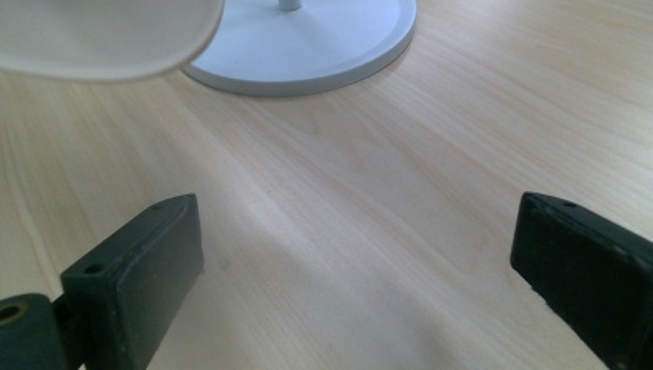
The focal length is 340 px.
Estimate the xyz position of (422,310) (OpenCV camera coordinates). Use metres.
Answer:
(0.042, 0.054, 0.144)

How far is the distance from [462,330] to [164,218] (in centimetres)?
12.4

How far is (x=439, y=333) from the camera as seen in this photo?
0.138m

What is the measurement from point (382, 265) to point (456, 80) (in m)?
0.149

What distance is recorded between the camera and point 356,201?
177 mm

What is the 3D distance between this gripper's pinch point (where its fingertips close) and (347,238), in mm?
56

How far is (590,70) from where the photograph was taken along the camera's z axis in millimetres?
234

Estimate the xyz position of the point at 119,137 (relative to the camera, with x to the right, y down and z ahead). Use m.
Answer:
(-0.133, -0.030, 0.214)

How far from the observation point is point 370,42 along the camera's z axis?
0.244m

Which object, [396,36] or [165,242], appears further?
[396,36]

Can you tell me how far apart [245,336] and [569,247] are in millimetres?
121

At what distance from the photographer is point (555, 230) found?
80 mm

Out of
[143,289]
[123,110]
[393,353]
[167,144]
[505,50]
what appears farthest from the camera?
[505,50]

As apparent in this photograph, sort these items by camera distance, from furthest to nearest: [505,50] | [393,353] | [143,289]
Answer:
[505,50] → [393,353] → [143,289]

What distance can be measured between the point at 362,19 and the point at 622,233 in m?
0.242

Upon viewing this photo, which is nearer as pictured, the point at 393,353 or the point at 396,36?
the point at 393,353

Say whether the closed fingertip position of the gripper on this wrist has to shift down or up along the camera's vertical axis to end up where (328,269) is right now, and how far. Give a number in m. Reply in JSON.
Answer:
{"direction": "down", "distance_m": 0.033}

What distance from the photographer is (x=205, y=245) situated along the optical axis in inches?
6.53

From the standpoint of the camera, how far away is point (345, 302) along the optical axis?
147mm

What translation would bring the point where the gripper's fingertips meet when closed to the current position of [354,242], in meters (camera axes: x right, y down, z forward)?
(0.005, 0.022, 0.051)

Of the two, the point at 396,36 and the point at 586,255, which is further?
the point at 396,36

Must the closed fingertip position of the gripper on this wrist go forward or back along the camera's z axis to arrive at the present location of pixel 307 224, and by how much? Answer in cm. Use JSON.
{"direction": "forward", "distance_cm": 5.8}

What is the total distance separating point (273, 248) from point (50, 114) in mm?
197

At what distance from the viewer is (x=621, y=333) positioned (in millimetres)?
66

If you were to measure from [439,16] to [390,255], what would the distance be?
227mm

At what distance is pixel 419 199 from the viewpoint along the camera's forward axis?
17.7 cm

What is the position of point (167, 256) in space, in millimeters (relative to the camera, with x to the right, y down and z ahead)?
(-35, 16, 74)
